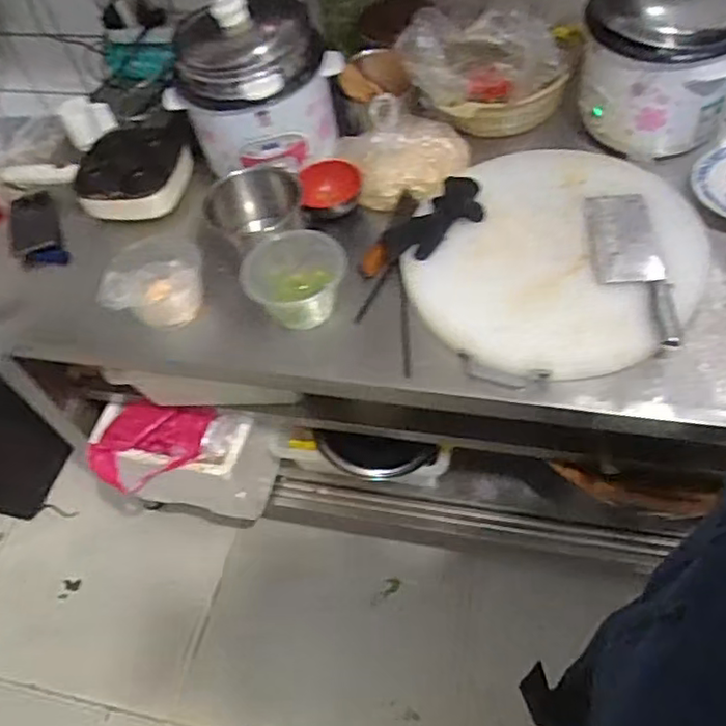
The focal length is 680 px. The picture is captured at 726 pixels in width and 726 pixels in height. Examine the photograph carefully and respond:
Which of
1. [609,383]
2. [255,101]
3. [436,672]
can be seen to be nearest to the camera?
[609,383]

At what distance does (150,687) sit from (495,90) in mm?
1351

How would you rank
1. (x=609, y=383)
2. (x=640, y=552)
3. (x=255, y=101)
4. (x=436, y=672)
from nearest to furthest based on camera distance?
(x=609, y=383), (x=255, y=101), (x=640, y=552), (x=436, y=672)

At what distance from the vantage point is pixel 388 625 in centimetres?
146.1

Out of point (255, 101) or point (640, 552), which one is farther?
point (640, 552)

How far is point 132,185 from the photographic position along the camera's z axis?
1.12 meters

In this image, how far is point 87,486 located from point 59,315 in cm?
73.4

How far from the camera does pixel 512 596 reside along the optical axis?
1.39 m

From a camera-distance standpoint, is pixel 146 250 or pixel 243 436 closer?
pixel 146 250

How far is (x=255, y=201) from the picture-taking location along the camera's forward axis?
1.07m

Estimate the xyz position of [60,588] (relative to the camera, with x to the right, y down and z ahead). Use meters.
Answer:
(-0.700, 0.522, 1.573)

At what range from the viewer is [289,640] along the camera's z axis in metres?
1.48

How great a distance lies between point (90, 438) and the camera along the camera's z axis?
1316 mm

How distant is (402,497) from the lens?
1393mm

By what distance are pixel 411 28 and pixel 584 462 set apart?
2.456ft

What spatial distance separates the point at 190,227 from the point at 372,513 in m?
0.70

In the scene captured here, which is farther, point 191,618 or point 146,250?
point 191,618

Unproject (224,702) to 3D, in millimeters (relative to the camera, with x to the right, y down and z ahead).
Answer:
(-290, 712, 1421)

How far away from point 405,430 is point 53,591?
969 mm

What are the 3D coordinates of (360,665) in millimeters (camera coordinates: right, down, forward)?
(-5, 639, 1430)

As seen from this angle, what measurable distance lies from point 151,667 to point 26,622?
1.052 ft

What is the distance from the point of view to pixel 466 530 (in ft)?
4.47

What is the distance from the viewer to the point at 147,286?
99.0 cm
